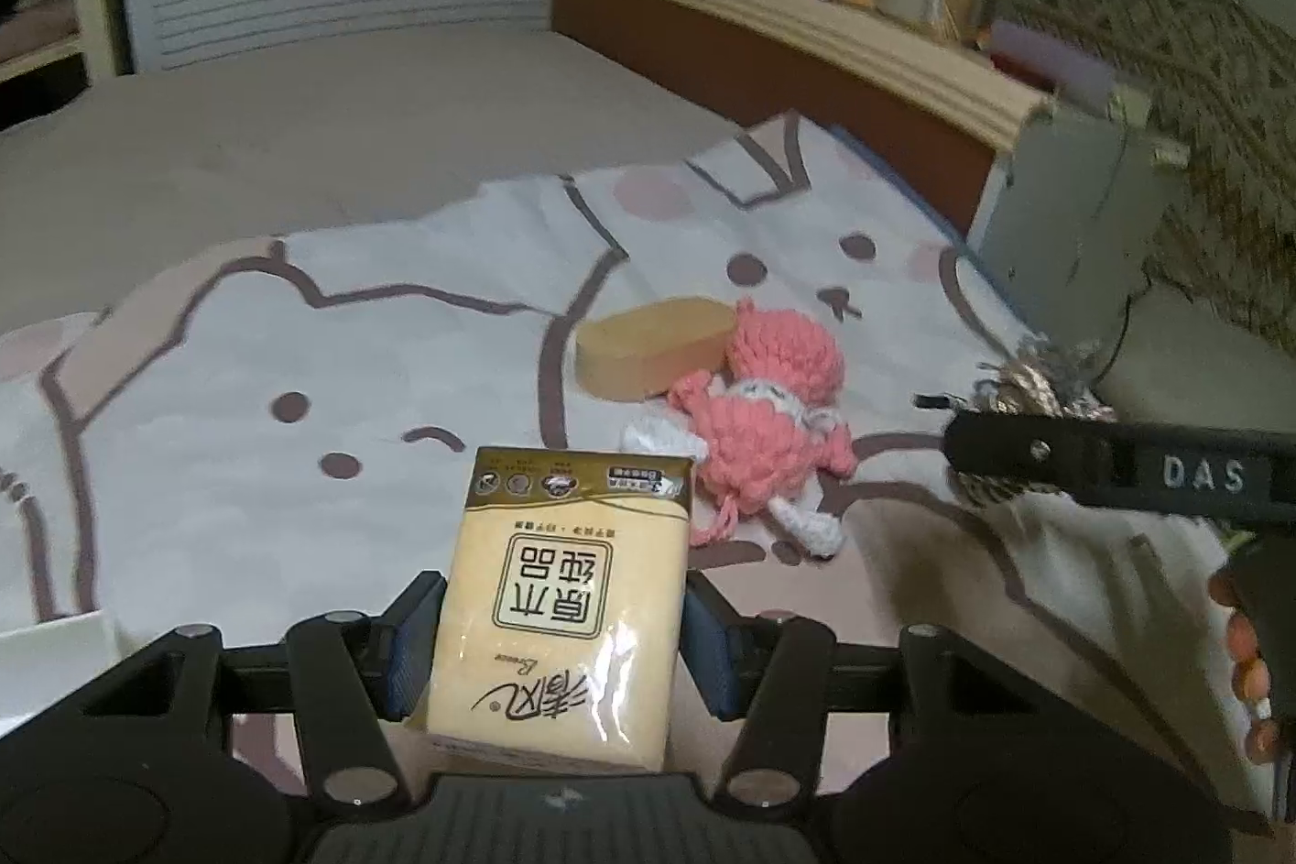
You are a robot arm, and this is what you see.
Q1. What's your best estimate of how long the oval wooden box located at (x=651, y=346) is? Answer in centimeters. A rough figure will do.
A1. Approx. 8cm.

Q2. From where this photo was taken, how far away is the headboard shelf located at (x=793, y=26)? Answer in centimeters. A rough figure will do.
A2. Approx. 47cm.

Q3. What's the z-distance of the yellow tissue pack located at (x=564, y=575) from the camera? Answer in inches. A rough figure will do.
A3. Approx. 5in.

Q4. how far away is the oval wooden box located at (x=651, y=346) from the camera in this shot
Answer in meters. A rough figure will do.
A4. Approx. 0.32m.

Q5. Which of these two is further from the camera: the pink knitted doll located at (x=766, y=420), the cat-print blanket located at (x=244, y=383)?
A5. The cat-print blanket.

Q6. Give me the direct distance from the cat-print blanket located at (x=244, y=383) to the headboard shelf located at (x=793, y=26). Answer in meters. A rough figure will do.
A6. Approx. 0.49m.

